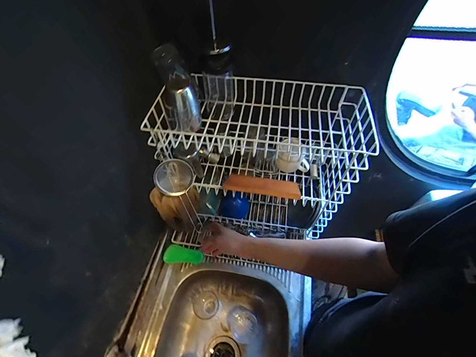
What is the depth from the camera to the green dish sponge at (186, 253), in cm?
76.8
